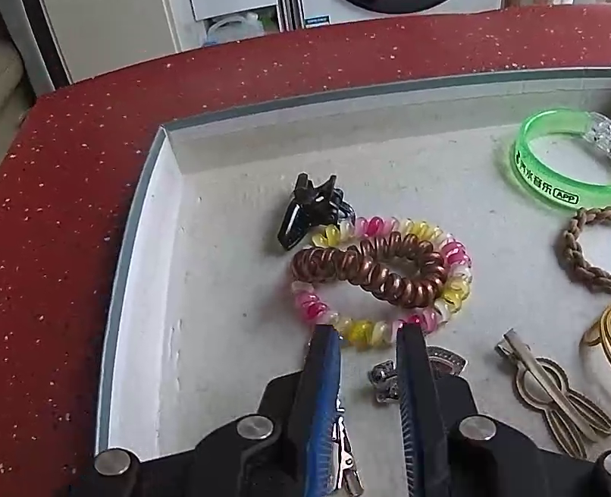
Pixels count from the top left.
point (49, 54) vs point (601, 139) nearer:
point (601, 139)
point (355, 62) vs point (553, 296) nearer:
point (553, 296)
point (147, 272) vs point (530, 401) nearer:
point (530, 401)
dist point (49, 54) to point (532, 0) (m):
1.32
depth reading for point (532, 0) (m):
1.15
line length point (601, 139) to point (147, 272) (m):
0.25
